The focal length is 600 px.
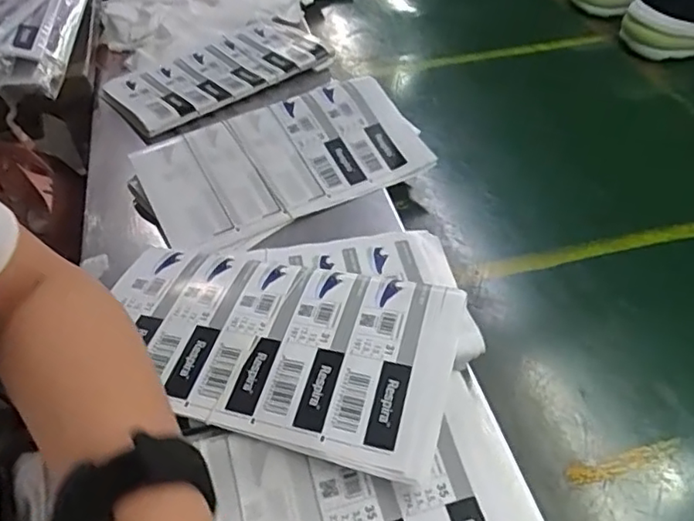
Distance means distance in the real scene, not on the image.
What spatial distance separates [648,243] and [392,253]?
0.23 metres

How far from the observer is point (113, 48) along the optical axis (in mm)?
758

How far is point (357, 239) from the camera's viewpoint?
0.49 m

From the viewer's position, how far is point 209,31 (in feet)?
2.47

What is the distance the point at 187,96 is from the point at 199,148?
0.13 metres

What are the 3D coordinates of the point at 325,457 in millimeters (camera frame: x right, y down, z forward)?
(-12, 114, 349)

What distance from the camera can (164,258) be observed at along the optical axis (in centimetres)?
46.1

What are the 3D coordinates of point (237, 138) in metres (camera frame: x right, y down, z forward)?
(-0.101, -0.113, 0.556)

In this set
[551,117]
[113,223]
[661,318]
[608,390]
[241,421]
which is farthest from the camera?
[551,117]

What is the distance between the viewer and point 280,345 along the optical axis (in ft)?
1.28

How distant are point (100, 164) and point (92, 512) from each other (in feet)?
1.80

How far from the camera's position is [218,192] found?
522 mm

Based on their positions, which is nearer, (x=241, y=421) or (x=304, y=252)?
(x=241, y=421)

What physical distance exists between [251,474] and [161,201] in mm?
258

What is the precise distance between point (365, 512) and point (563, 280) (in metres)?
0.27

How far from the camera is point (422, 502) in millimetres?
341

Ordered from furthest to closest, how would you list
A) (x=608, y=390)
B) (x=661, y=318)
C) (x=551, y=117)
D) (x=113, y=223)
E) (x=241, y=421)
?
1. (x=551, y=117)
2. (x=113, y=223)
3. (x=661, y=318)
4. (x=608, y=390)
5. (x=241, y=421)

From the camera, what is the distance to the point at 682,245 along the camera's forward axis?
517 mm

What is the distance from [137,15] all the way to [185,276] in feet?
1.58

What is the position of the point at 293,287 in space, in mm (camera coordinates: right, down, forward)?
(-38, 19, 430)

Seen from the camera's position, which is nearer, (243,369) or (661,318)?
(243,369)

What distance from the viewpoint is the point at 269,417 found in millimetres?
360

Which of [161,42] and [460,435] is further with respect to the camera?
[161,42]
